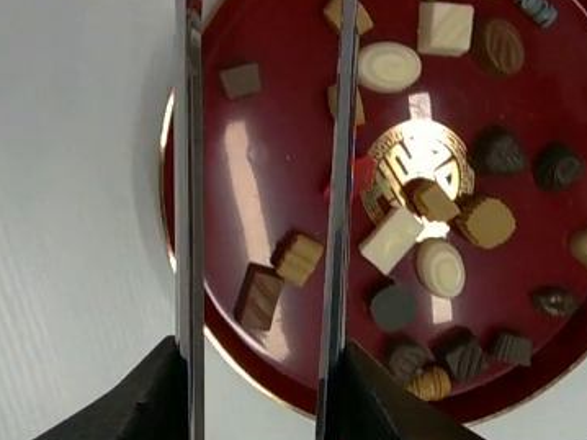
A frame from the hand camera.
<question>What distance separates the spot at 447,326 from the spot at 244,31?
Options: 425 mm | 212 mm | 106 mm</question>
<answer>212 mm</answer>
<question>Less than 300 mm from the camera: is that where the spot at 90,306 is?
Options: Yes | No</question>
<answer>No</answer>
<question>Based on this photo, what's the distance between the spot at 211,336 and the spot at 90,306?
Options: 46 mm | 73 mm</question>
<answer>73 mm</answer>
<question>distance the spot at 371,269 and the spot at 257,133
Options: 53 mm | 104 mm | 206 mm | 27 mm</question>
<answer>104 mm</answer>
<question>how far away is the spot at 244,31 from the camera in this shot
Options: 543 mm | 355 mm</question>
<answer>355 mm</answer>
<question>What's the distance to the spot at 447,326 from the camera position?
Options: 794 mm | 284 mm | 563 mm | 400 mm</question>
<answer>400 mm</answer>
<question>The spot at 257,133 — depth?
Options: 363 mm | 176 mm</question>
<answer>363 mm</answer>
